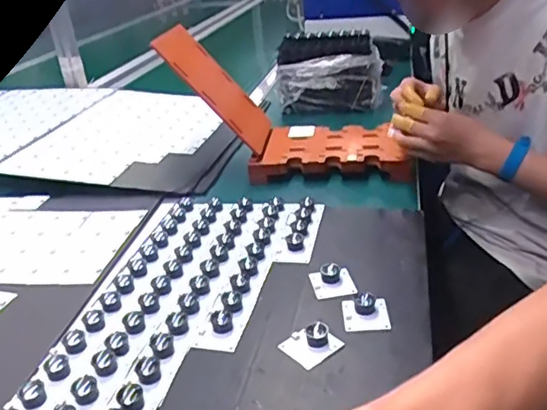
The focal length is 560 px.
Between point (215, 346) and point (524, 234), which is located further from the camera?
point (524, 234)

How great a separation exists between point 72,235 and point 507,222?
667 mm

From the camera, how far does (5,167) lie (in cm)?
93.5

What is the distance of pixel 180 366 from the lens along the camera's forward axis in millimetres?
521

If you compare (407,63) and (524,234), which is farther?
(407,63)

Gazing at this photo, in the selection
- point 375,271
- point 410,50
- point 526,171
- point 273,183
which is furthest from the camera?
point 410,50

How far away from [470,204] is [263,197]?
377mm

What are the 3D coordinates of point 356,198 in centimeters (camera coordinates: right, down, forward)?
(12.5, -1.0, 84.0)

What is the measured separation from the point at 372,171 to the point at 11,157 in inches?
24.31

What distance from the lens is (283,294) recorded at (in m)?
0.607

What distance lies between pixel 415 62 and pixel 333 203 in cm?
74.9

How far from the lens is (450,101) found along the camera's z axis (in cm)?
94.4

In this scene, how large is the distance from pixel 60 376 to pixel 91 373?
0.027m

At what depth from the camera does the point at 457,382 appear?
0.312 metres

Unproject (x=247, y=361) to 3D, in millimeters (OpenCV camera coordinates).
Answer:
(-24, 148, 525)

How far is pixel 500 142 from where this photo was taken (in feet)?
2.557

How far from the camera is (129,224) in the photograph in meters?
0.785

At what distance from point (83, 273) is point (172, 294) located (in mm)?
139

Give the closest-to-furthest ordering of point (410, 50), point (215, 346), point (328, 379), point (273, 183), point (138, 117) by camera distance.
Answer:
point (328, 379)
point (215, 346)
point (273, 183)
point (138, 117)
point (410, 50)

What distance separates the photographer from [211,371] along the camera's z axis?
0.512 m

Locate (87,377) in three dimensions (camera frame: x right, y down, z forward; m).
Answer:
(-0.166, 0.153, 0.495)

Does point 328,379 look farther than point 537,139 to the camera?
No

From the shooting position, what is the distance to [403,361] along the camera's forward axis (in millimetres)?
503
